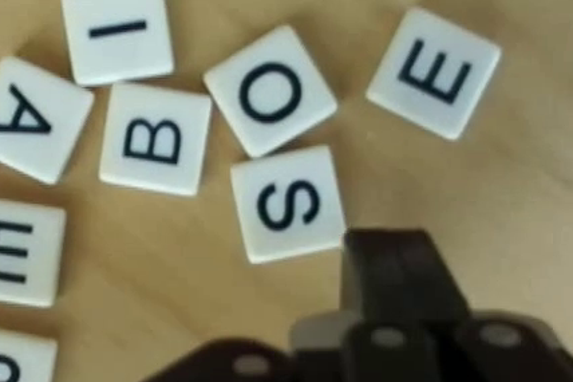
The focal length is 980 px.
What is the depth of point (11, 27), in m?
0.19
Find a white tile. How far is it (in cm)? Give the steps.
Location: (439, 59)
Edges: (411, 120), (458, 25)
Apparent span = sqrt((458 - 411)**2 + (120 - 25)**2) = 106 px
Real span ~ 1.9 cm
Depth = focal length * real span / apparent span = 980 * 1.9 / 106 = 17.6 cm
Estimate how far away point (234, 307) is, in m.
0.19
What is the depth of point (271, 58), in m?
0.18
